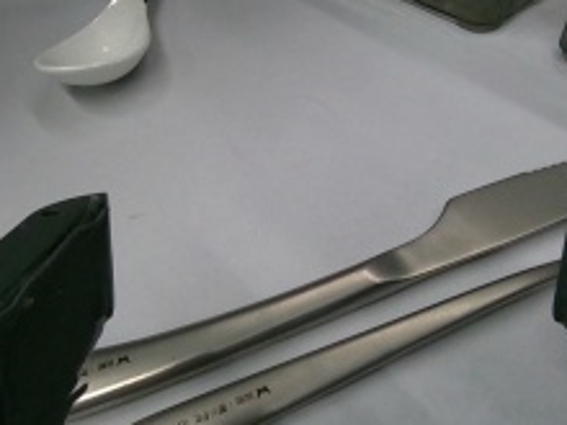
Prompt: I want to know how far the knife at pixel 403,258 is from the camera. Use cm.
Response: 15.7

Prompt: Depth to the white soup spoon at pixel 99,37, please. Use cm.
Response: 24.0

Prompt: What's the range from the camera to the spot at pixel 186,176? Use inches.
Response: 7.5

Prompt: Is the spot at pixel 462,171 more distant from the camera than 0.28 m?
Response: no

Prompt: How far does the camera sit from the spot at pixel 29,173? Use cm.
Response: 20.1

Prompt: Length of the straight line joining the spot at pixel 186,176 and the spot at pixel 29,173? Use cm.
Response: 6.0

